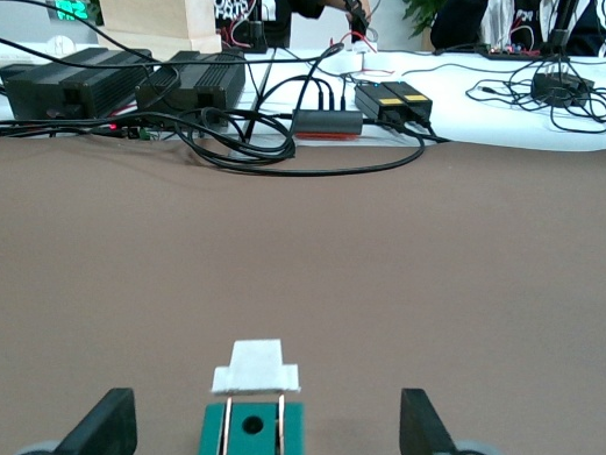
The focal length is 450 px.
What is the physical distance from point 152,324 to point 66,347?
52 millimetres

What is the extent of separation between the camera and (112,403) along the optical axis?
133mm

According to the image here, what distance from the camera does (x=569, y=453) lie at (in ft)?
0.715

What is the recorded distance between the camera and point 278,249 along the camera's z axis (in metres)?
0.370

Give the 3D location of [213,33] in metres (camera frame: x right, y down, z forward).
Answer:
(-0.202, -0.437, 1.035)

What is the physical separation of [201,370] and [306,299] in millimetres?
90

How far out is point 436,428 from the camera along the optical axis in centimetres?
11.9

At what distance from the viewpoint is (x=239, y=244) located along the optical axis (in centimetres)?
37.6

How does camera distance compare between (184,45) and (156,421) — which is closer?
(156,421)

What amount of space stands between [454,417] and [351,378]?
59mm

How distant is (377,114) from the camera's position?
66.0cm

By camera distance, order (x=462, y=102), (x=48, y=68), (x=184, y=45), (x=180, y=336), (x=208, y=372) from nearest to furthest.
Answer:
1. (x=208, y=372)
2. (x=180, y=336)
3. (x=48, y=68)
4. (x=462, y=102)
5. (x=184, y=45)

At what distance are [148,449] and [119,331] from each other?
0.093 meters

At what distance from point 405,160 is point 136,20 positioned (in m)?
0.791

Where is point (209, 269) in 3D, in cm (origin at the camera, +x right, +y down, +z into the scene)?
(-7.2, 3.2, 34.7)

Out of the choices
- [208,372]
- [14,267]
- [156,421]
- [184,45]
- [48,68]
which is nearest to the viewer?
[156,421]

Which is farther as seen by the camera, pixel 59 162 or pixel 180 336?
pixel 59 162

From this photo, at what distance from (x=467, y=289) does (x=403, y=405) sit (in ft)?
0.689

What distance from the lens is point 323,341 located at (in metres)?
0.283

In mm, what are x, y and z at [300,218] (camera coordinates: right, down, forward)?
(-2, -8, 414)

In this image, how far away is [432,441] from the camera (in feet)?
0.375

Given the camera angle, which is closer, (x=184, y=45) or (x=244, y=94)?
(x=244, y=94)

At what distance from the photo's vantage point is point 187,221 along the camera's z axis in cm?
40.7
